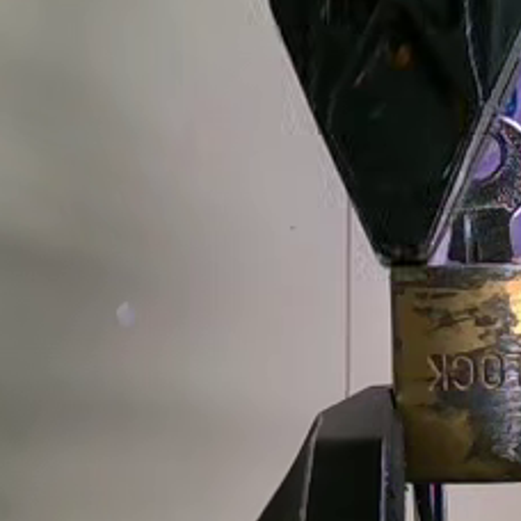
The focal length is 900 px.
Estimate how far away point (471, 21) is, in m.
0.088
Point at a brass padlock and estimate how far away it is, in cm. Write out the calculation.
Pixel: (503, 343)
Edge pixels: (502, 262), (507, 479)
Apparent span = √((507 − 502)² + (479 − 262)²) = 217 px
True span ≈ 2.3 cm
Distance from the camera = focal length × true span ÷ apparent span = 900 × 2.3 ÷ 217 = 9.5 cm
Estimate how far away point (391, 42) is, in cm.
9.0
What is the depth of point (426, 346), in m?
0.095
